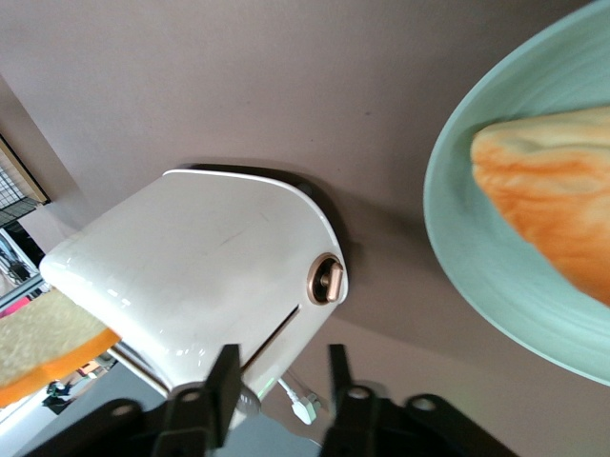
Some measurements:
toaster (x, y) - x=200, y=276
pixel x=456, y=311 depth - 27.6 cm.
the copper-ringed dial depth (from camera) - 27.1 cm.
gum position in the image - Not in the image.
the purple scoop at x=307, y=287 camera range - Not in this picture.
